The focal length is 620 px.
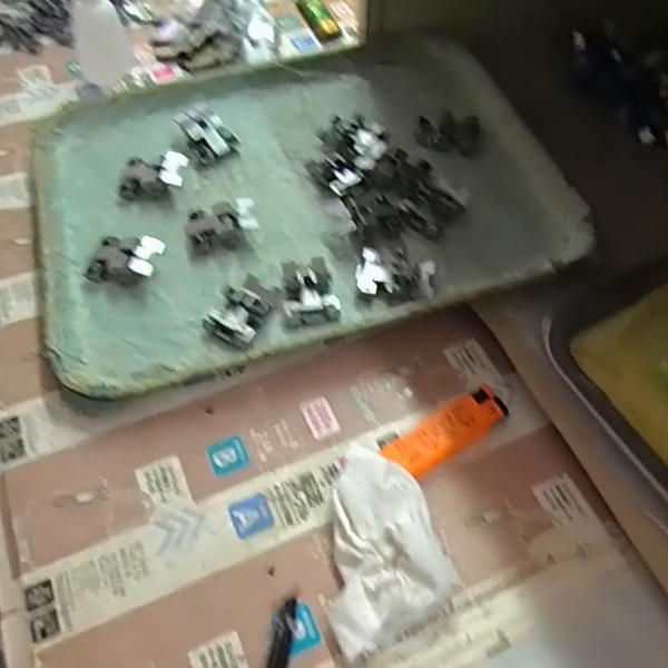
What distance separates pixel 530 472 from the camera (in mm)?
344

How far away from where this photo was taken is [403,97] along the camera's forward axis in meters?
0.477

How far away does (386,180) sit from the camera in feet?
1.413

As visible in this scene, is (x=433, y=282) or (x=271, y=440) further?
(x=433, y=282)

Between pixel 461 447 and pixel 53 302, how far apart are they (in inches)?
9.98

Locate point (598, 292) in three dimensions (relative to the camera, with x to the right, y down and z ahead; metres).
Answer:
(0.156, -0.025, 0.368)

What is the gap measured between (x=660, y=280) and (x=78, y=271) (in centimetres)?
36.4

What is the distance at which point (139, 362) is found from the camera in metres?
0.367

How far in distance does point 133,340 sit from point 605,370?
0.274 meters

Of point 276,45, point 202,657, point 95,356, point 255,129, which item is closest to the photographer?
point 202,657

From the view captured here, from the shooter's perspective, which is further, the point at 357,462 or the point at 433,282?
the point at 433,282

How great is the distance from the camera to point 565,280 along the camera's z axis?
37.1 cm

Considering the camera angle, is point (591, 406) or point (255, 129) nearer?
point (591, 406)

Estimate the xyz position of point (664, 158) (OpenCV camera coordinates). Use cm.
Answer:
(27.3, -14.5, 51.5)

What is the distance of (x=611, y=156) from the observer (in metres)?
0.525

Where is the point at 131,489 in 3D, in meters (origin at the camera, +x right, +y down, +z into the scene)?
(-0.107, 0.083, 0.332)

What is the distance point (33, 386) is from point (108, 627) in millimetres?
145

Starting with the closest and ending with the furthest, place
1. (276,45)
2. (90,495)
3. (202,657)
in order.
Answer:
(202,657), (90,495), (276,45)

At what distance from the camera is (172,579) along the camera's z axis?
30.9 cm

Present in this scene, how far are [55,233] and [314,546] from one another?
26.2 cm

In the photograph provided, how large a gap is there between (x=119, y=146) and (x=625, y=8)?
0.413m

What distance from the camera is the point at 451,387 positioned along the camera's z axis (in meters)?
0.370

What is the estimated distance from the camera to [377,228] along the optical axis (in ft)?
1.319
